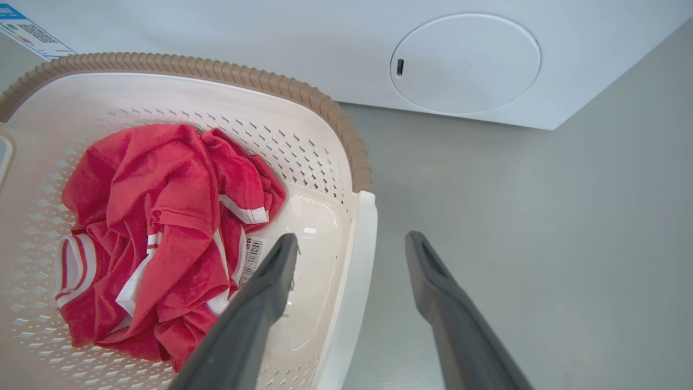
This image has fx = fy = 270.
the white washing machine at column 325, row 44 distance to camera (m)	0.198
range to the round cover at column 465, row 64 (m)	0.181
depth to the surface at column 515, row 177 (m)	0.257
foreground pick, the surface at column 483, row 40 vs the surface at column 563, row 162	surface at column 483, row 40
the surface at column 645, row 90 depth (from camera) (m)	0.251
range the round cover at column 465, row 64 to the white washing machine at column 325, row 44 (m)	0.102
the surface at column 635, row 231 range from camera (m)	0.231
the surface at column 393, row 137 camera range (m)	0.282
